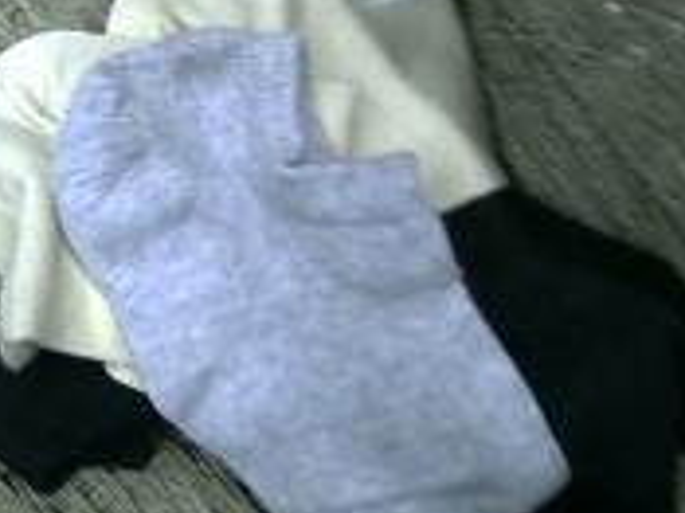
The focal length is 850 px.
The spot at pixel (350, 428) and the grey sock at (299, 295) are 3.2 centimetres apart.
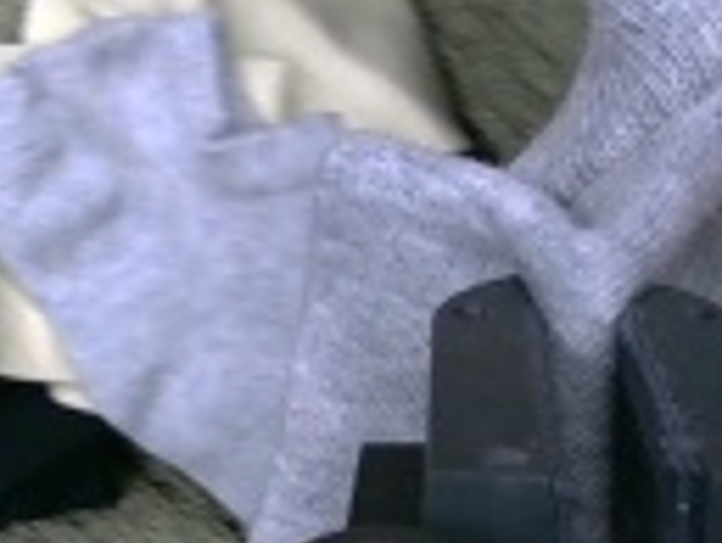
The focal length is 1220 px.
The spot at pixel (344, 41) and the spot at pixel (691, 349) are 21.6 centimetres apart.
